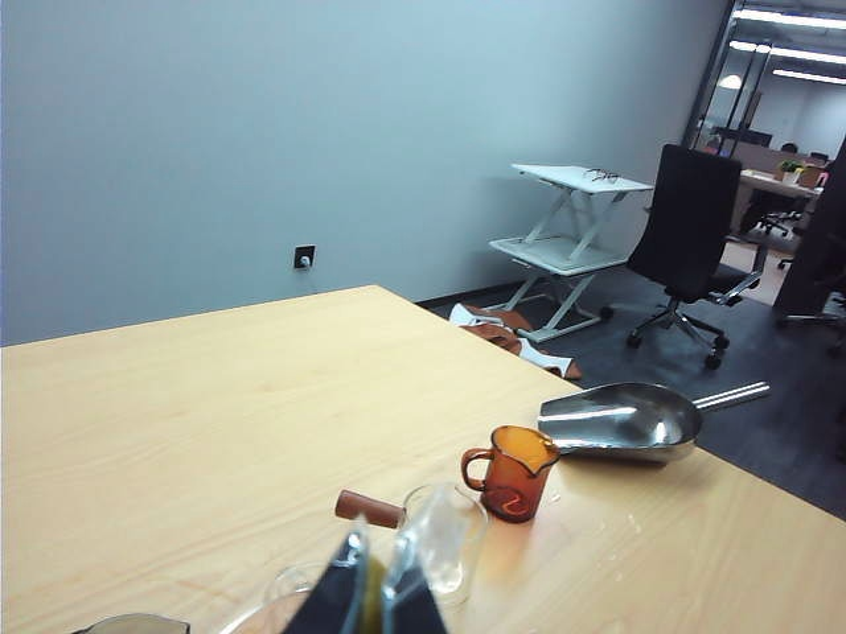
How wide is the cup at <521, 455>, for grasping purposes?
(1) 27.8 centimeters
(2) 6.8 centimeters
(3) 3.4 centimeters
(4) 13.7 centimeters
2
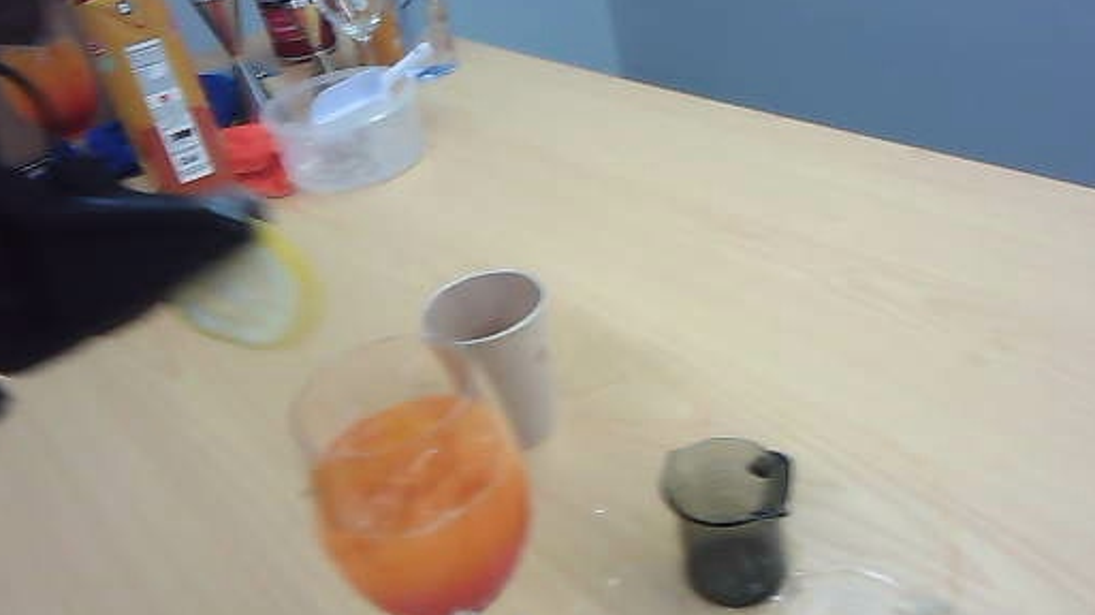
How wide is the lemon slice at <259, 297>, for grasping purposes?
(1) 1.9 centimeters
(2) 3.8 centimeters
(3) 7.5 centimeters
2
